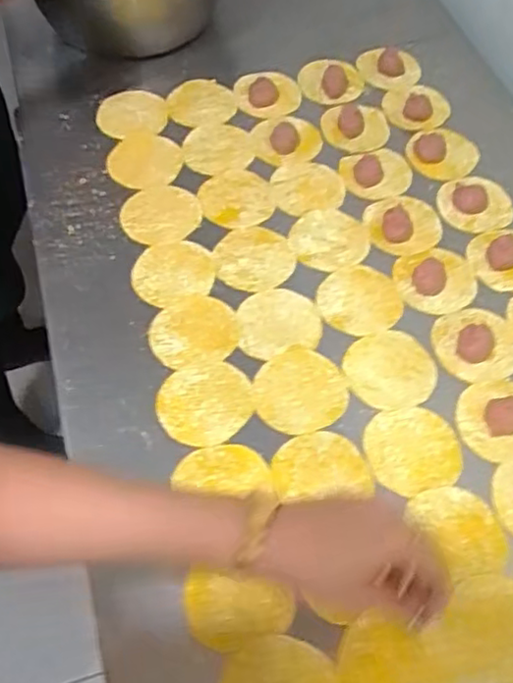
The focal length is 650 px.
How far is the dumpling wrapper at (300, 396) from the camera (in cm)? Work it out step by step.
Endpoints: (252, 391), (348, 391)
True span ≈ 8.8 cm
Apparent span = 348 - 252 = 96 px
Depth = focal length · true span / apparent span = 650 · 8.8 / 96 = 59.6 cm
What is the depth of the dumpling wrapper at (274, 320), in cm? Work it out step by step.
Endpoints: (237, 324), (322, 324)
True span ≈ 8.3 cm
Apparent span = 322 - 237 = 85 px
Depth = focal length · true span / apparent span = 650 · 8.3 / 85 = 63.5 cm
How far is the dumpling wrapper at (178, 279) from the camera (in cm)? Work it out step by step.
Endpoints: (130, 275), (216, 275)
True span ≈ 8.8 cm
Apparent span = 216 - 130 = 86 px
Depth = focal length · true span / apparent span = 650 · 8.8 / 86 = 66.5 cm
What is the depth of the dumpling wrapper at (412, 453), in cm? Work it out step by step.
Endpoints: (363, 452), (462, 452)
True span ≈ 8.6 cm
Apparent span = 462 - 363 = 99 px
Depth = focal length · true span / apparent span = 650 · 8.6 / 99 = 56.5 cm
